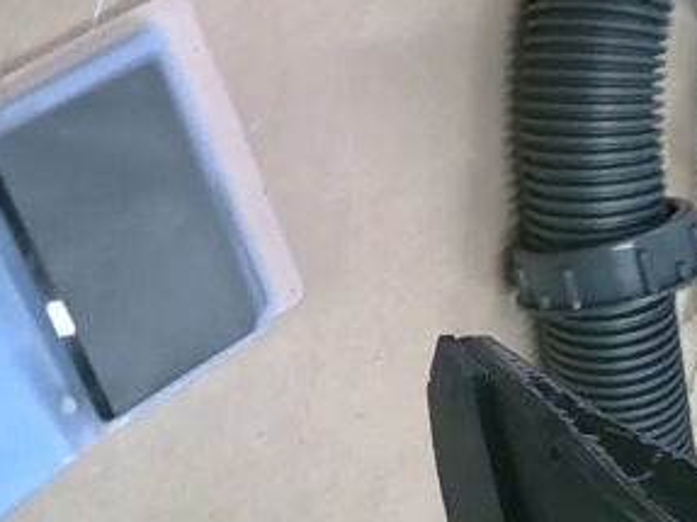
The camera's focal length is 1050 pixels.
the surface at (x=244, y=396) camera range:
33.3 cm
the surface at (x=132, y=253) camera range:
28.6 cm
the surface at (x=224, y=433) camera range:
33.1 cm
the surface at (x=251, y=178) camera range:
31.6 cm
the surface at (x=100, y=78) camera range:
27.6 cm
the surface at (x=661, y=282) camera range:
35.7 cm
